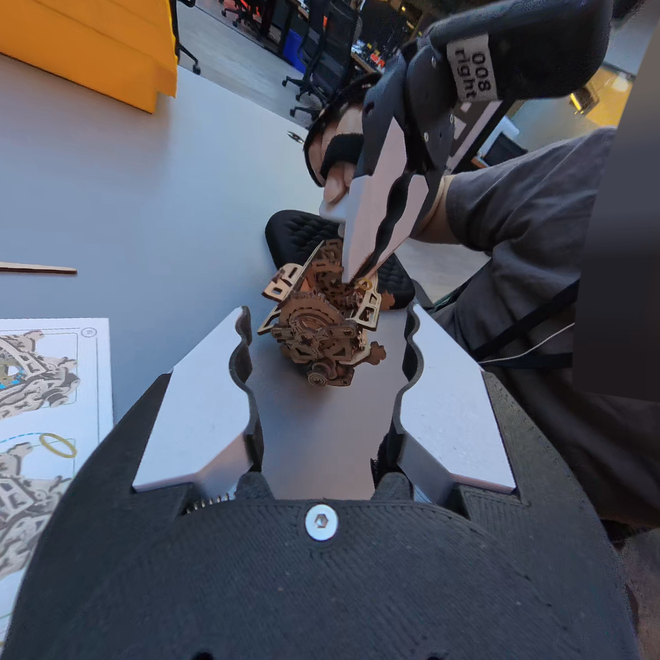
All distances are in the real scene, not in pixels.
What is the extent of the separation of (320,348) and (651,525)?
1.260 ft

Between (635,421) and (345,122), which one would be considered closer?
(345,122)

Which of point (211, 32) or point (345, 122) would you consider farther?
point (211, 32)

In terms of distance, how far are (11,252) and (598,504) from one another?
0.535 m

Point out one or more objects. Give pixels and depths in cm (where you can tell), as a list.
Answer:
- small yellow rubber band (365, 284)
- partly built wooden gear model (318, 332): 15.5 cm
- grey table (143, 185): 23.9 cm
- yellow box (89, 46): 25.5 cm

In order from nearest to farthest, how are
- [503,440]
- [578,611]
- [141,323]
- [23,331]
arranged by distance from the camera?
[578,611] → [503,440] → [23,331] → [141,323]

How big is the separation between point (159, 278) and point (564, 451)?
16.16 inches

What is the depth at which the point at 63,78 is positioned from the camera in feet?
0.892

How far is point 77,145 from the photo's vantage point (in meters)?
0.229

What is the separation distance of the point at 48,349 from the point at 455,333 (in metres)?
0.433

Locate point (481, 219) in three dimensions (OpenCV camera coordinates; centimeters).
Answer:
(20.9, -15.3, 38.2)

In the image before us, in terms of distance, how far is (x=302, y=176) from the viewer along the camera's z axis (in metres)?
0.420

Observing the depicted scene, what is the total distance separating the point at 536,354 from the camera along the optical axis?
305 millimetres

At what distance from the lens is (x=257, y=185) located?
0.336 m

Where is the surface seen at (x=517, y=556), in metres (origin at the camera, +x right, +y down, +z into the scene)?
(0.033, 0.040, 0.049)

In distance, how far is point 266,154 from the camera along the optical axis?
0.402 m

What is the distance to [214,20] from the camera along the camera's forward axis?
380.8cm

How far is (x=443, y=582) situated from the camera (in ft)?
0.141
